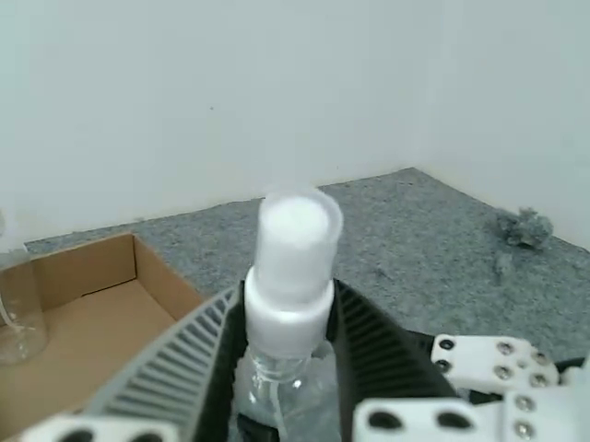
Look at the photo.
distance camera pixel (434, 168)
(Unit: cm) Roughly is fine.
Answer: 82 cm
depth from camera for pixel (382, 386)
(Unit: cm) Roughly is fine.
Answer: 9 cm
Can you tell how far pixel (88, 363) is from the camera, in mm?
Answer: 355 mm
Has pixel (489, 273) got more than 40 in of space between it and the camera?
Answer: no
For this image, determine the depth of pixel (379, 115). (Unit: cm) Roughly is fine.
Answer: 73 cm
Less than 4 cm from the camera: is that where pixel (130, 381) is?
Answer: no
